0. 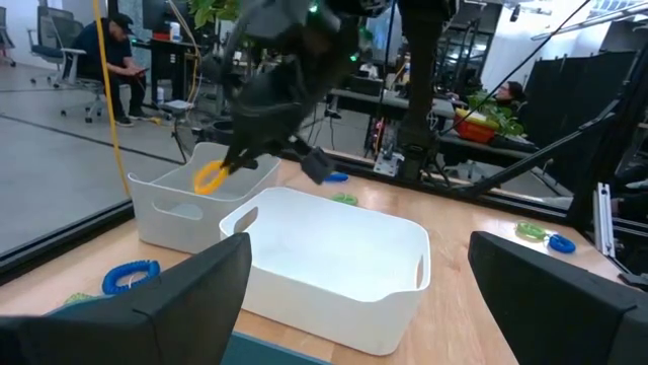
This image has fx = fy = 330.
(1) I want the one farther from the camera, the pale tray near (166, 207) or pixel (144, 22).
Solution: pixel (144, 22)
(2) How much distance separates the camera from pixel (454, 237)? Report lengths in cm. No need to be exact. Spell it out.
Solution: fifty-four centimetres
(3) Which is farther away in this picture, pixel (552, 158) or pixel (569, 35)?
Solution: pixel (569, 35)
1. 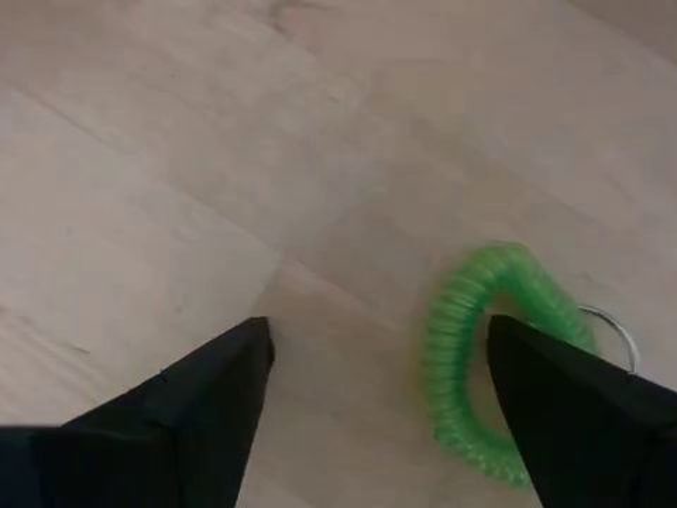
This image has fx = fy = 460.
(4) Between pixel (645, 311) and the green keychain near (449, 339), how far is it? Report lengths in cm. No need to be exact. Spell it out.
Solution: five centimetres
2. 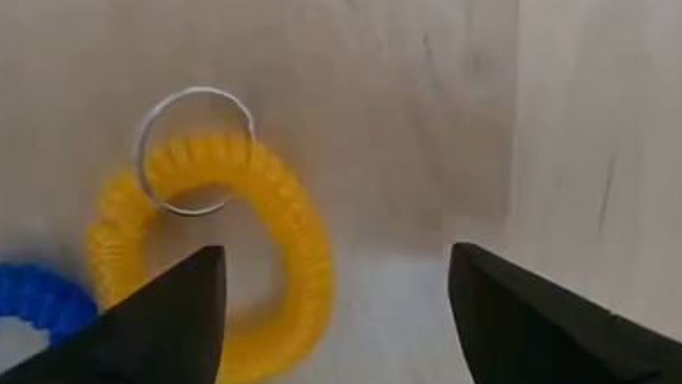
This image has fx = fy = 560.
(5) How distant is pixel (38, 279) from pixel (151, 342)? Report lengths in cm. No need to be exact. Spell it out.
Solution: five centimetres
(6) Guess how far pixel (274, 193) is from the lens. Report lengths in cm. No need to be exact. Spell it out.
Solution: ten centimetres
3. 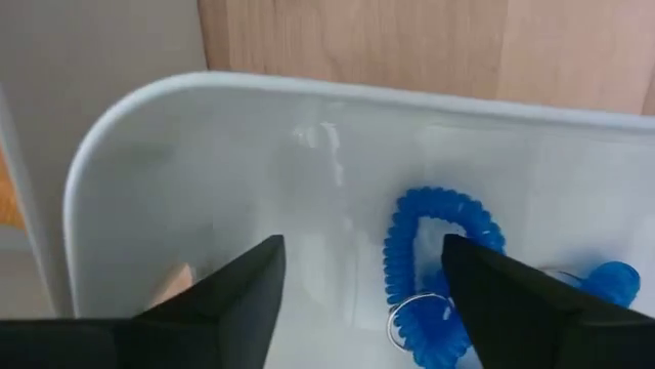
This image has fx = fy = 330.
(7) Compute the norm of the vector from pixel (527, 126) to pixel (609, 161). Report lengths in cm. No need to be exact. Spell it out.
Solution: three centimetres
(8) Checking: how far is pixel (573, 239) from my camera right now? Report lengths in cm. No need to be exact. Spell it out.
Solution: eleven centimetres
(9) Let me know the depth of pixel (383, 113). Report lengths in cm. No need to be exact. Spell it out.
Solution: ten centimetres
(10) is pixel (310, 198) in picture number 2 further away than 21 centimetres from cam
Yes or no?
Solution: no
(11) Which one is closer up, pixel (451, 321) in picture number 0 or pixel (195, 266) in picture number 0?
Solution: pixel (195, 266) in picture number 0
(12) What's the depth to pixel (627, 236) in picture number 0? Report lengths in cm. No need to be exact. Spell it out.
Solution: sixty-six centimetres
